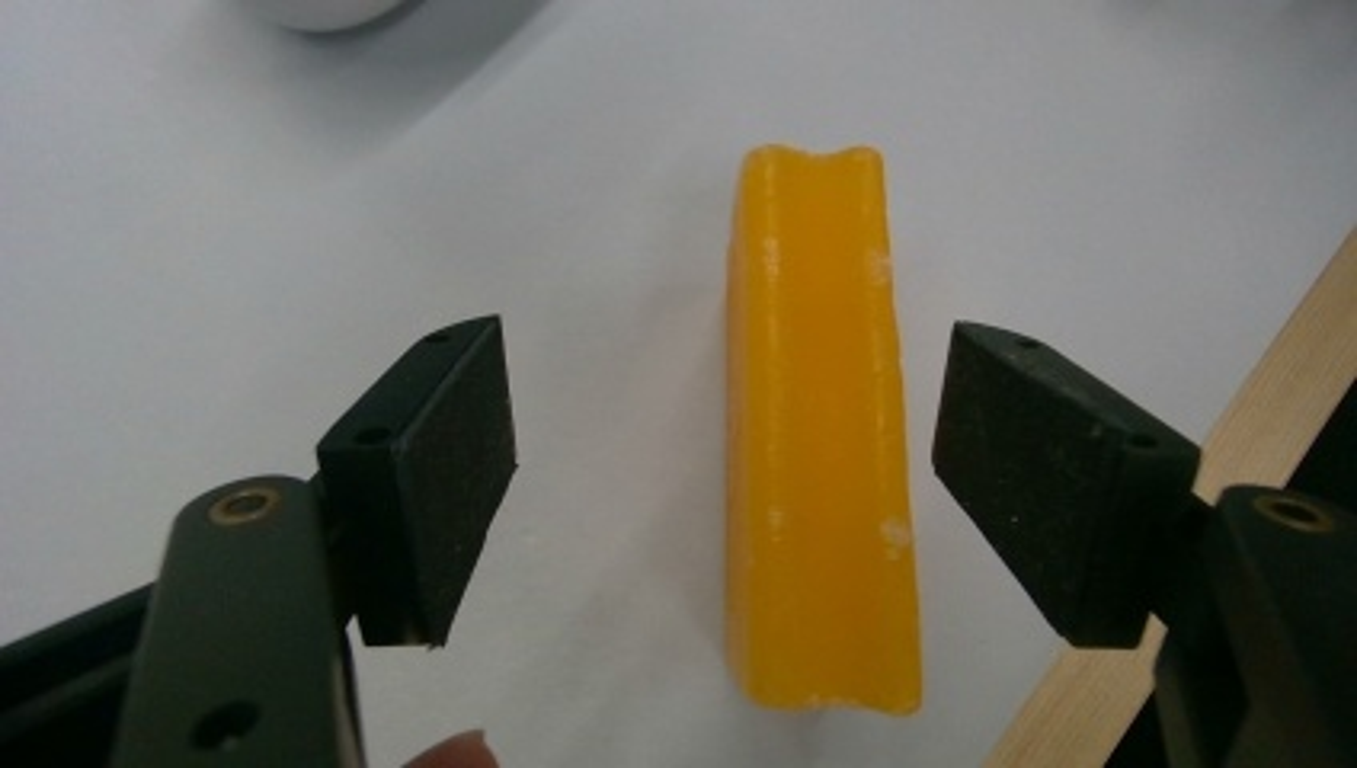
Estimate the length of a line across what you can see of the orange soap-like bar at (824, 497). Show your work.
True size: about 10.7 cm
Edge pixels: (824, 158), (824, 705)
Size in pixels = 705 - 158 = 547 px
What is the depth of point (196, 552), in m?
0.066
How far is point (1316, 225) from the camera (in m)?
0.218
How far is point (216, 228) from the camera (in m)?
0.210
